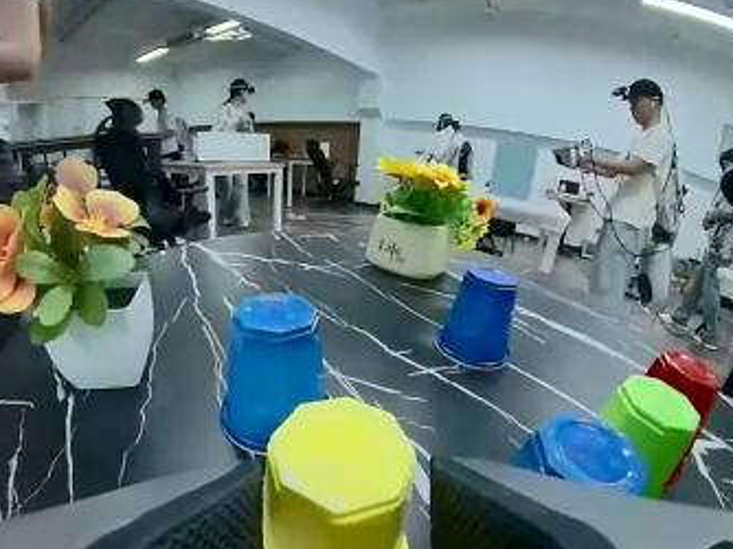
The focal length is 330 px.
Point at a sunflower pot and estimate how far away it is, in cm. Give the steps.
Pixel: (400, 249)
Edges: (370, 241), (448, 255)
Span in the image = sqrt((448 - 370)^2 + (255 - 241)^2) = 79 px
Physical span ≈ 11.8 cm
Distance from the camera = focal length * physical span / span in the image = 330 * 11.8 / 79 = 49.3 cm
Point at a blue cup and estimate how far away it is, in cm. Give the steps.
Pixel: (472, 339)
Edges: (470, 365), (484, 269)
Span in the image = sqrt((484 - 470)^2 + (365 - 269)^2) = 97 px
Physical span ≈ 8.6 cm
Distance from the camera = focal length * physical span / span in the image = 330 * 8.6 / 97 = 29.3 cm
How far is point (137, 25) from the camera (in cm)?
383.1
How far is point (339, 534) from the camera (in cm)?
8.2
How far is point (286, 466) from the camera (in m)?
0.09
